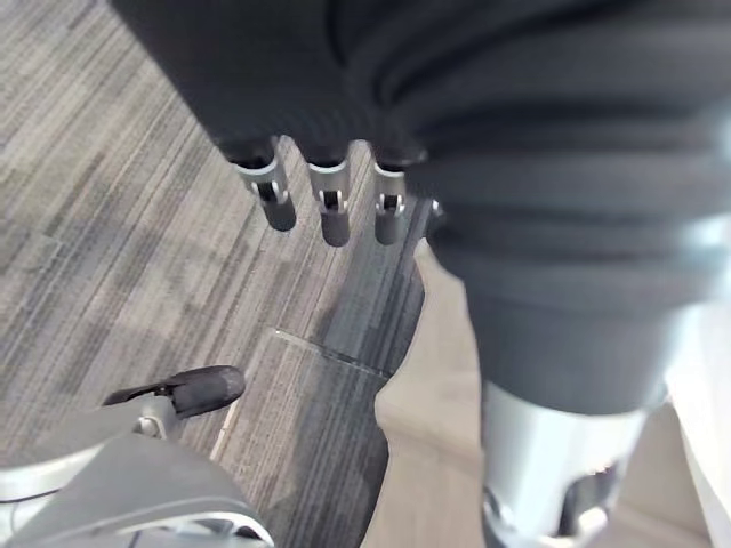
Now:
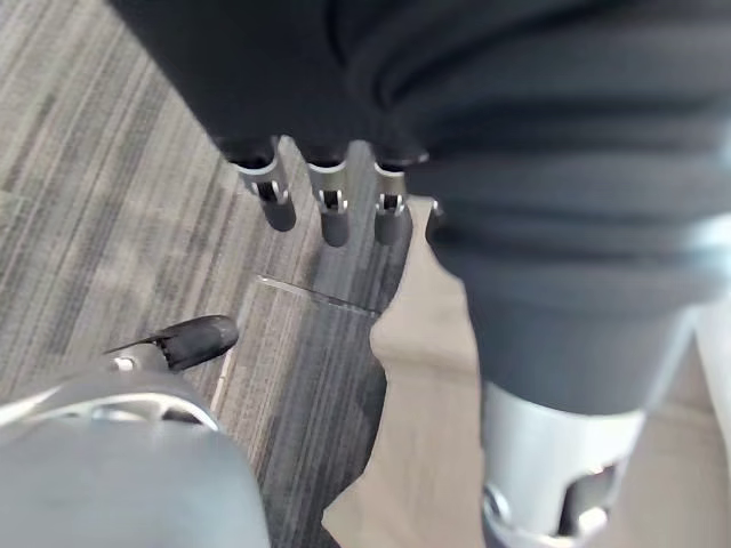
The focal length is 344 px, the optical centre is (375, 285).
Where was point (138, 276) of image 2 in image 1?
[157, 323]
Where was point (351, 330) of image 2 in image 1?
[357, 389]
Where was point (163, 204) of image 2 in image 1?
[191, 256]
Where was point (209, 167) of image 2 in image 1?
[237, 224]
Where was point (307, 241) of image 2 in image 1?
[322, 297]
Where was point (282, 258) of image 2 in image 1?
[296, 312]
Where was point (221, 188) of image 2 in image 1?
[246, 245]
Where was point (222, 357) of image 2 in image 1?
[226, 409]
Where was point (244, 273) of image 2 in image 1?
[259, 325]
